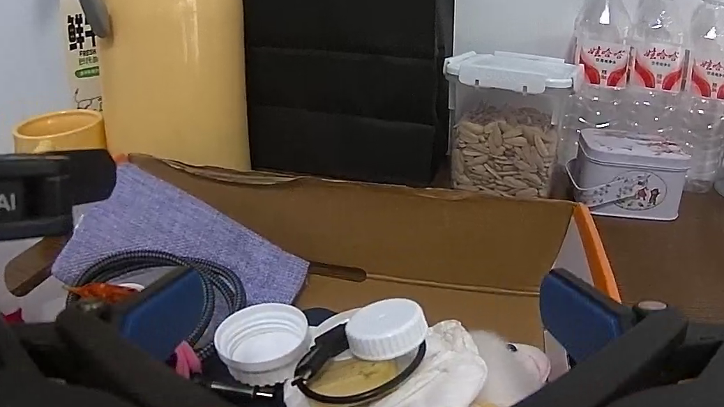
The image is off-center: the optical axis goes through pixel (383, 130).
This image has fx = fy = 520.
Please state where the yellow jug is relative to the camera as three numbers (x, y, z) in cm, using axes x right, y down, z forward.
-17.1, -10.7, 39.2
